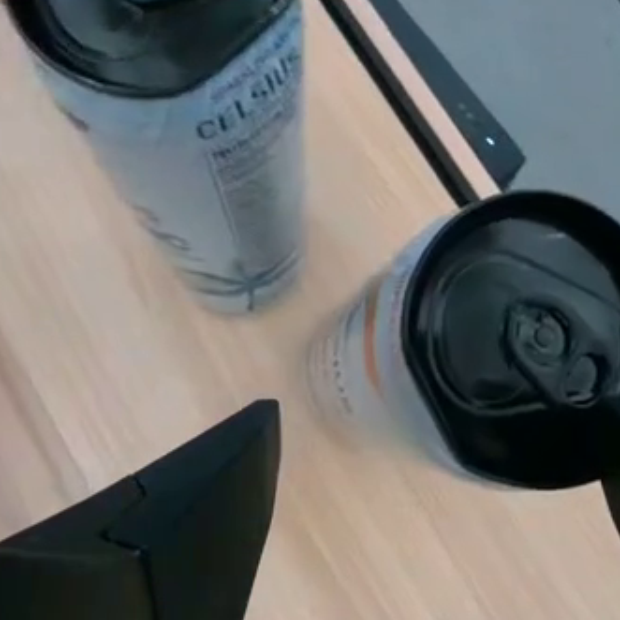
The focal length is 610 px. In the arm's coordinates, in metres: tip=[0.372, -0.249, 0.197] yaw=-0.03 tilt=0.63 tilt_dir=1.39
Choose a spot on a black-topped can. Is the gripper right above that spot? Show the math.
Black-topped can: pixel (510, 324)
Going straight down, the gripper lands at: (447, 420)
Offset right in the picture ≈ 0.010 m
Offset up in the picture ≈ 0.016 m
Picture right, in the arm's axes = (cos(yaw), sin(yaw)) = (cos(-0.03), sin(-0.03)) = (1.000, -0.030)
Picture up, in the arm's axes = (-sin(yaw), cos(yaw)) = (0.030, 1.000)
Move = offset right × picture right + offset up × picture up = 0.010 × (1.000, -0.030) + 0.016 × (0.030, 1.000) = (0.010, 0.016) m
New position = tip + move = (0.372, -0.249) + (0.010, 0.016) = (0.382, -0.233) m
Distance to move = √(0.010² + 0.016²) = 0.019 m
Lined up (within 0.02 m)? 0.019 < 0.02, so yes
